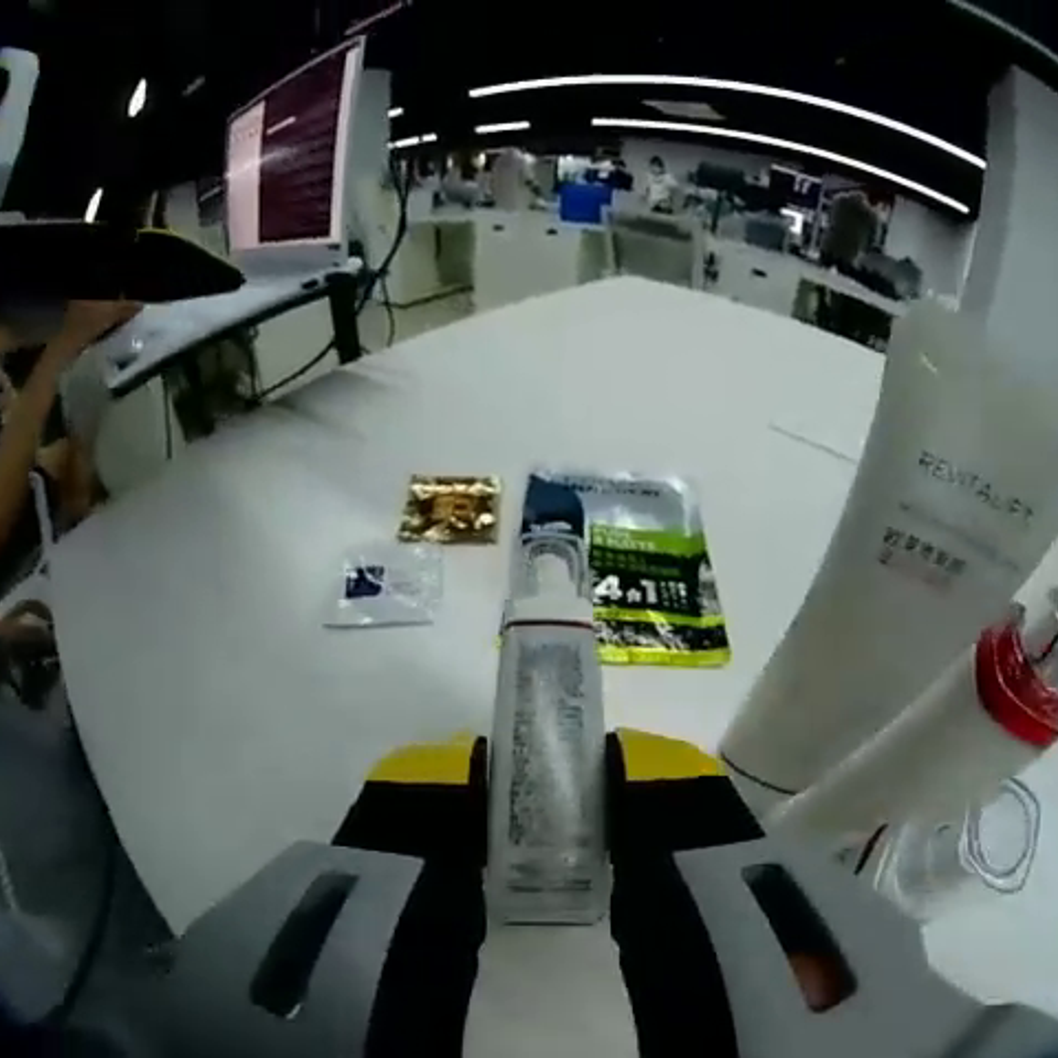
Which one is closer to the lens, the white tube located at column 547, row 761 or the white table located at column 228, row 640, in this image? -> the white tube
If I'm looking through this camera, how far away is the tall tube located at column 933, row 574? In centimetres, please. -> 7.7 centimetres
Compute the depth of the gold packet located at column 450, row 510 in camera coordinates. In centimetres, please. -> 30.4 centimetres
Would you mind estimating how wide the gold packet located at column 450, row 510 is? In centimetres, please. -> 6.5 centimetres
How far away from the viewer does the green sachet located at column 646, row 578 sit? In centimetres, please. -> 26.2 centimetres
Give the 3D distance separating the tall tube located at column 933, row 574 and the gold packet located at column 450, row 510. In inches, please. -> 10.7 inches
